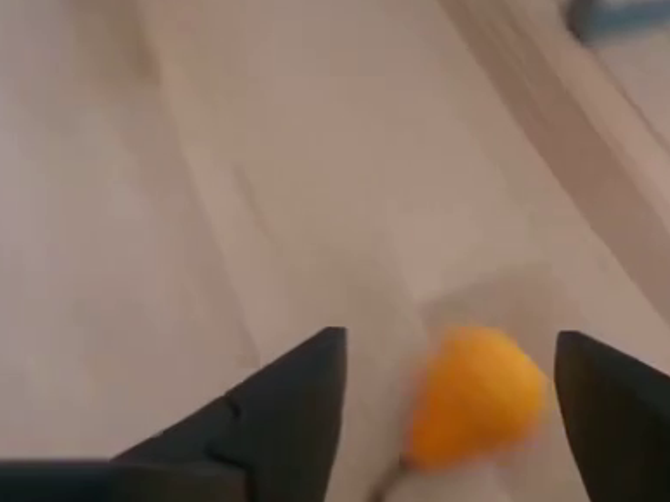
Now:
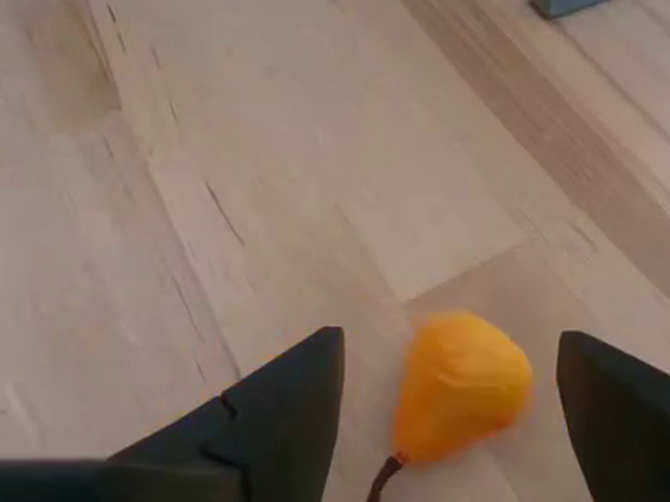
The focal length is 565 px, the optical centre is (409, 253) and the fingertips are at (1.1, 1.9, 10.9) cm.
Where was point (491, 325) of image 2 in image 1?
[503, 337]
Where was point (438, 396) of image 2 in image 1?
[448, 404]
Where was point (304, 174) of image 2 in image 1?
[334, 174]
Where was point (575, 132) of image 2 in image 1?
[595, 152]
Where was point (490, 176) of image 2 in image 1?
[511, 188]
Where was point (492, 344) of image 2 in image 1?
[503, 356]
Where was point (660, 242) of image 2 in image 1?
[665, 268]
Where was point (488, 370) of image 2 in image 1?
[498, 382]
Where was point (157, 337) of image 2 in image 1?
[184, 326]
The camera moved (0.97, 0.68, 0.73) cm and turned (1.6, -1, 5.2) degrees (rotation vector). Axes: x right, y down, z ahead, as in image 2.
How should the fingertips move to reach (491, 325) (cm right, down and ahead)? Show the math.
In image 1: (503, 337)
Lens distortion: small
Without the rotation = (503, 337) rotated by (-1.6, 1, -5.2) degrees = (522, 344)
Shift in x = 522 - 491 = 31 px
Pixels from centre = 522 - 409 = 113 px
Depth = (focal length * move right - pixels from centre * move ahead) / shift = (565 * 0.97 - 113 * 0.73) / 31 = (548.05 - 82.49) / 31 = 465.56 / 31 = 15.0 cm
Right of the camera = (x - centre x) * depth / focal length = (491 - 409) * 15.0 / 565 = 2.2 cm
Down from the camera = (y - centre y) * depth / focal length = (325 - 253) * 15.0 / 565 = 1.9 cm
Offset = (right, down, depth) - fingertips = (2.2, 1.9, 15.0) - (1.1, 1.9, 10.9) = (1.1, 0.0, 4.1) cm
Between the fingers? no
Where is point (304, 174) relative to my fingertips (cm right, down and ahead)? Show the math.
In image 1: (334, 174)
Lens distortion: small
Without the rotation = (334, 174) rotated by (-1.6, 1, -5.2) degrees = (338, 197)
Shift in x = 338 - 304 = 34 px
Pixels from centre = 338 - 409 = -71 px
Depth = (focal length * move right - pixels from centre * move ahead) / shift = (565 * 0.97 - (-71) * 0.73) / 34 = (548.05 - (-51.83)) / 34 = 599.88 / 34 = 17.6 cm
Right of the camera = (x - centre x) * depth / focal length = (304 - 409) * 17.6 / 565 = -3.3 cm
Down from the camera = (y - centre y) * depth / focal length = (174 - 253) * 17.6 / 565 = -2.5 cm
Offset = (right, down, depth) - fingertips = (-3.3, -2.5, 17.6) - (1.1, 1.9, 10.9) = (-4.4, -4.4, 6.7) cm
Between the fingers? no
